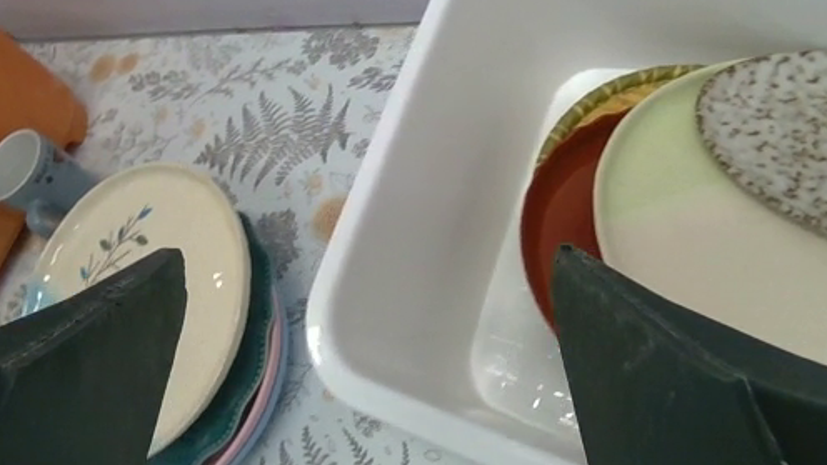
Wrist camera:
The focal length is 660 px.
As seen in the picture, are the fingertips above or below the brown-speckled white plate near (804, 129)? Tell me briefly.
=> In the picture, the fingertips are below the brown-speckled white plate near (804, 129).
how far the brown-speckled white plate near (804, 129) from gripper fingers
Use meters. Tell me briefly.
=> Around 0.284 m to the brown-speckled white plate near (804, 129).
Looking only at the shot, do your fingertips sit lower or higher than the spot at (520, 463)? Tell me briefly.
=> The fingertips are higher in the shot.
